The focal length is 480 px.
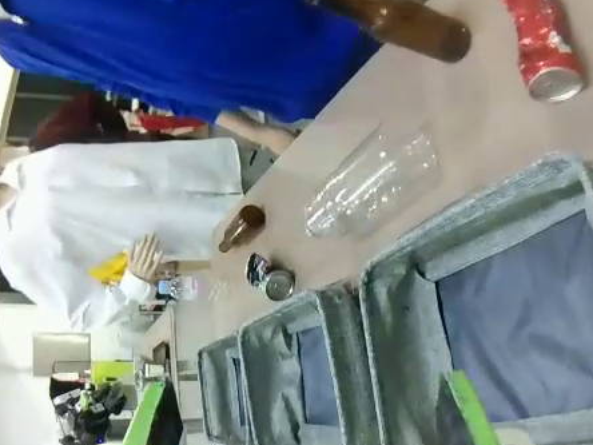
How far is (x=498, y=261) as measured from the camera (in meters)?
0.434

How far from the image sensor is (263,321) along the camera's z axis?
74.6 cm

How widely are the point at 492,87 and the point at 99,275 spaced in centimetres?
112.1

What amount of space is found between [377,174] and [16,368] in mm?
5627

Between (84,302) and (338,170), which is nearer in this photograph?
(338,170)

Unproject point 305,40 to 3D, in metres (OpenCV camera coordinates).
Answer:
(0.014, -0.288, 0.728)

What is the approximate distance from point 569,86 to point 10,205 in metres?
1.292

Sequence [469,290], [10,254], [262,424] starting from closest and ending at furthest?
[469,290] → [262,424] → [10,254]

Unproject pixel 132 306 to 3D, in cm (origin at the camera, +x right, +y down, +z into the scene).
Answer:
(-45.0, 22.6, 126.0)

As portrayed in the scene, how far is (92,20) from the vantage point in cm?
60.1

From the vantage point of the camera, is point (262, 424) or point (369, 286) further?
point (262, 424)

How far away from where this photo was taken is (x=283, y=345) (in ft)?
2.641

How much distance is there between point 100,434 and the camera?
0.951 m

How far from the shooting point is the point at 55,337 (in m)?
5.190

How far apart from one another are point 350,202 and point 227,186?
71.9 centimetres

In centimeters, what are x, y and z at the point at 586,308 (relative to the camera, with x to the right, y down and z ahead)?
(23.9, 6.6, 34.2)

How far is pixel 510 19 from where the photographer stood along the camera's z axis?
439 mm

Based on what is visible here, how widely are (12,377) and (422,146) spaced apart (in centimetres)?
571.0

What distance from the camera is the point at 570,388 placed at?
0.346 meters

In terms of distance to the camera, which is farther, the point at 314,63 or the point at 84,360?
the point at 84,360

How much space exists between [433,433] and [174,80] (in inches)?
24.65

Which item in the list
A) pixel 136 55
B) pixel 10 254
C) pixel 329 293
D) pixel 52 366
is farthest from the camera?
pixel 52 366

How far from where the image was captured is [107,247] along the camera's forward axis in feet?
4.102
